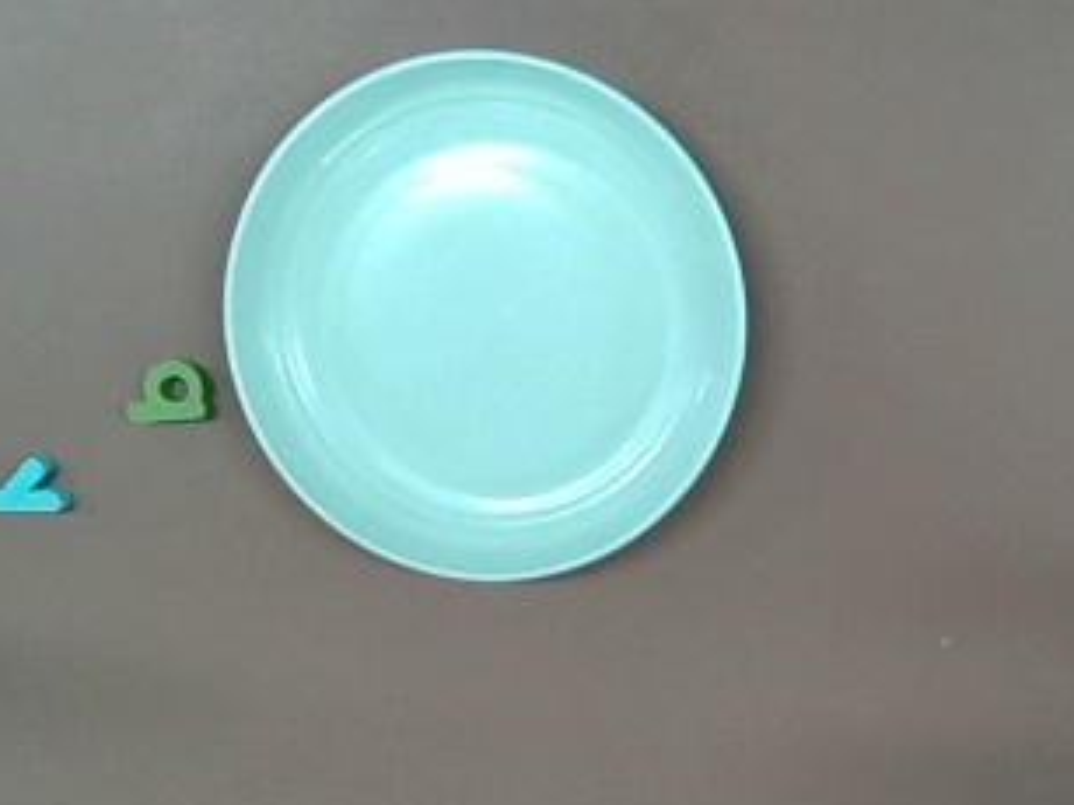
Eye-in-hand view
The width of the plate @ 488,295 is 198 mm.
